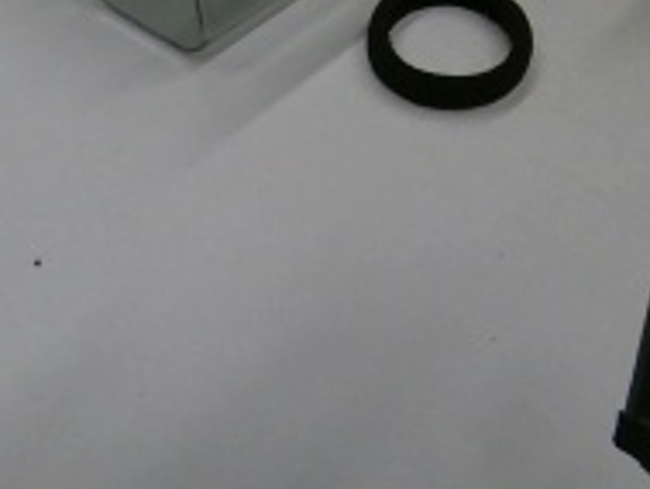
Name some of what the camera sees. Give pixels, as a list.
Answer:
- ring (390,43)

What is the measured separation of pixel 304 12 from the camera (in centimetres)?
22.4

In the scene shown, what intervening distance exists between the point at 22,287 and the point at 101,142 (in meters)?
0.05

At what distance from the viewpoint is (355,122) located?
0.20 m

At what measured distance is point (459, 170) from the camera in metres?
0.18

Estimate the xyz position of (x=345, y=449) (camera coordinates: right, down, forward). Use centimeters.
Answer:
(0.4, 3.9, 14.1)

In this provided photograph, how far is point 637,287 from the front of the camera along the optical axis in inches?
6.42

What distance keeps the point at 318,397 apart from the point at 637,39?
132 millimetres

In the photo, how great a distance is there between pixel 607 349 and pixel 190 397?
82 mm

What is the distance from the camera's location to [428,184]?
0.18m

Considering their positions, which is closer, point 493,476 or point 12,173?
point 493,476

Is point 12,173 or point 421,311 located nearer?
point 421,311

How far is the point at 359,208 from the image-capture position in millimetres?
177

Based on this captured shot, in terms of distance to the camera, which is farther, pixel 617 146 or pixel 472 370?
pixel 617 146

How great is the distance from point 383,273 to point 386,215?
0.055 feet

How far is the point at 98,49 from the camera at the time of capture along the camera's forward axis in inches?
8.57

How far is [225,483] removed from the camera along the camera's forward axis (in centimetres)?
13.6

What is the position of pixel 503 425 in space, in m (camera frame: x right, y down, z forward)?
(0.033, 0.034, 0.144)
